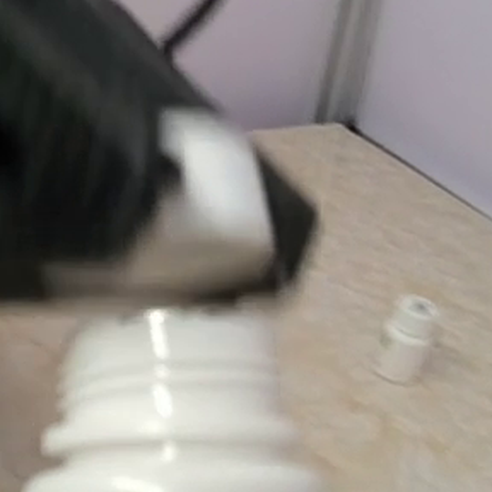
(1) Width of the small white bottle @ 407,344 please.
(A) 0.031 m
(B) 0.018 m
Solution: A
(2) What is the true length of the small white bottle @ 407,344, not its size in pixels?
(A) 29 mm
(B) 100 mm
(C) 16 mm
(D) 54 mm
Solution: D
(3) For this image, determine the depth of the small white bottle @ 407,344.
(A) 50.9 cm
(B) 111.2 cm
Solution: A
